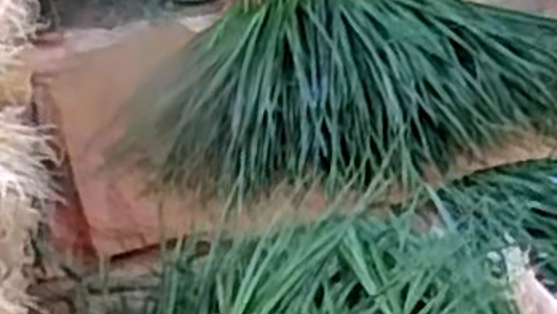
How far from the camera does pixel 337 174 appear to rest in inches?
50.75

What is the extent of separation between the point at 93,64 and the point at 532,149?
68.1 centimetres

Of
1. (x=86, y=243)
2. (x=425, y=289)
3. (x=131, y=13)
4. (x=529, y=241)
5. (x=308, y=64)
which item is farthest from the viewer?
(x=131, y=13)

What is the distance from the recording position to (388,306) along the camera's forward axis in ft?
2.994

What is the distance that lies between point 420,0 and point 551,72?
0.788ft

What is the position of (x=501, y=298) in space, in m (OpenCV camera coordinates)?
(0.213, 0.135, 0.962)

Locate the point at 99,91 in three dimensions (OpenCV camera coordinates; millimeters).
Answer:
(-267, -98, 1527)

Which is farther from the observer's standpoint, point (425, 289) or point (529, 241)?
point (529, 241)

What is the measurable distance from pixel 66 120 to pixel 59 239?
8.97 inches

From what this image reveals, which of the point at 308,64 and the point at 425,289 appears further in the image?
the point at 308,64

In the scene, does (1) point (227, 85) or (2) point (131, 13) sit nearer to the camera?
(1) point (227, 85)

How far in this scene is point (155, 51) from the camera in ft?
5.408

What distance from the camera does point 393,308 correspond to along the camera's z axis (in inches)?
35.96

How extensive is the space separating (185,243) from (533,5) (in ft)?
2.635

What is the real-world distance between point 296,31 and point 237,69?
105mm

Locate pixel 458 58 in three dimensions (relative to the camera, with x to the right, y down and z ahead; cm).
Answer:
(25.5, -14.0, 142.0)

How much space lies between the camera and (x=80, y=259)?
1.249 meters

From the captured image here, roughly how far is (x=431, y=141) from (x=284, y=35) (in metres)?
0.298

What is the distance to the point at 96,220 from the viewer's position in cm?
128.5

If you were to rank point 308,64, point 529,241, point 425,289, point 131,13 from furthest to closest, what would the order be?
point 131,13, point 308,64, point 529,241, point 425,289

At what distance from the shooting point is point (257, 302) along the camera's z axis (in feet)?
3.071

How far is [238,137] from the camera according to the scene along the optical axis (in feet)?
4.589

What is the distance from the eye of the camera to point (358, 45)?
139.0 centimetres
